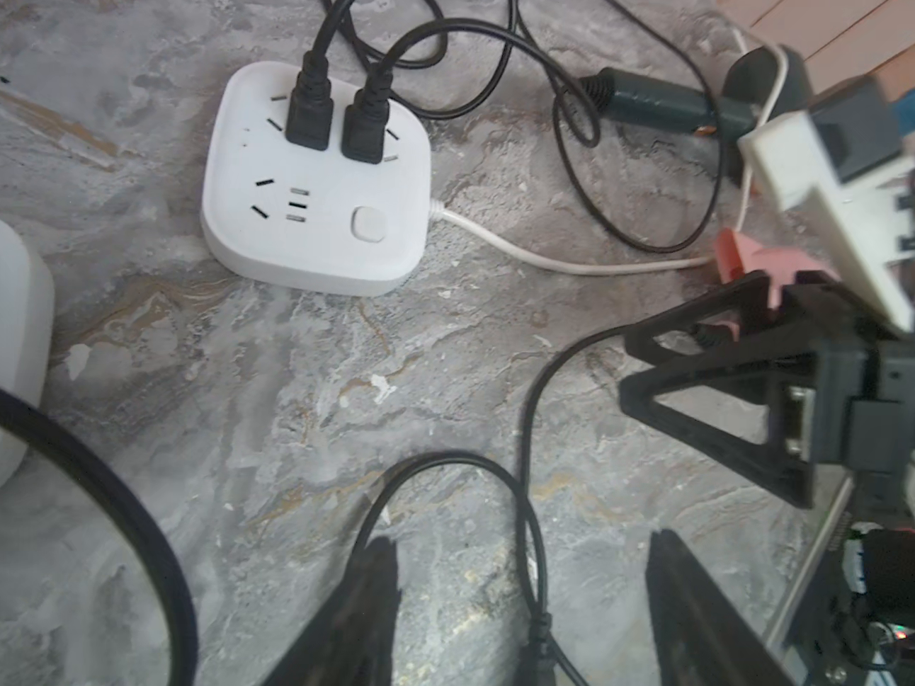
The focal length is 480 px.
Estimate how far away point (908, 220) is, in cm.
17.7
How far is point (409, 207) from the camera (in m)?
0.24
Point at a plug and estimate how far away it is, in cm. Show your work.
Location: (367, 112)
Edges: (359, 160), (373, 74)
Size in the image = √((373 − 359)² + (160 − 74)²) = 87 px
Physical size ≈ 4.0 cm
Depth = focal length × physical size / size in the image = 480 × 4.0 / 87 = 22.1 cm
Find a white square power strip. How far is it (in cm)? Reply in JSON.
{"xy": [316, 221], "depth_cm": 21.3}
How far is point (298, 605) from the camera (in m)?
0.20
